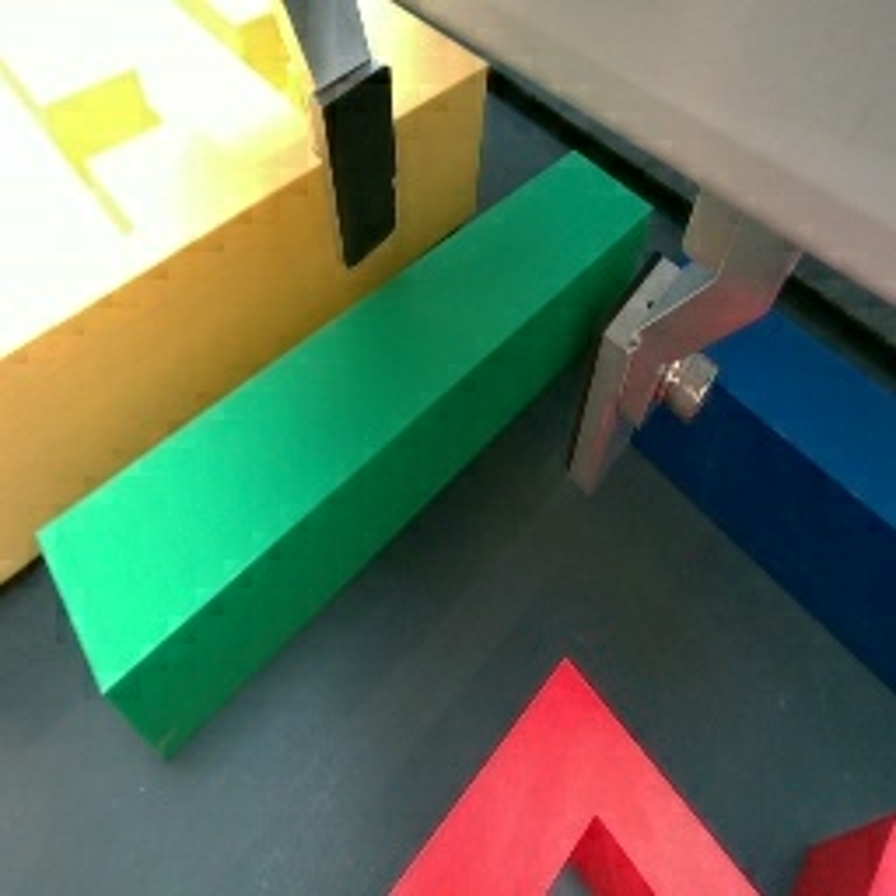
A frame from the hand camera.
If you stood behind the lens, would the green bar be on your right compared to the red block @ (x=568, y=782)? Answer: No
If this image were shown on a transparent display and viewed from its front, is the red block @ (x=568, y=782) to the right or left of the green bar? Answer: Right
